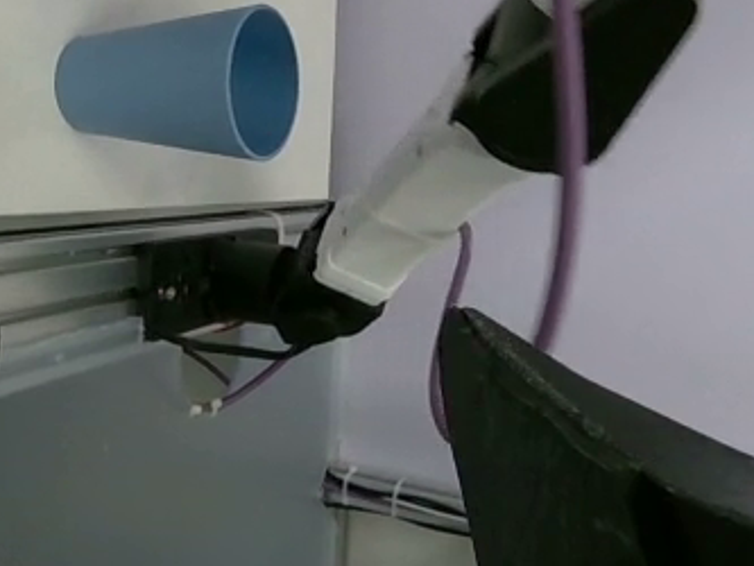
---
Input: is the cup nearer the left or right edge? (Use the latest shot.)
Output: left
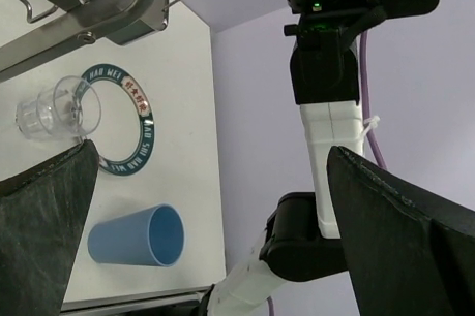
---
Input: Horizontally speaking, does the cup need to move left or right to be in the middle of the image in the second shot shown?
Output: right
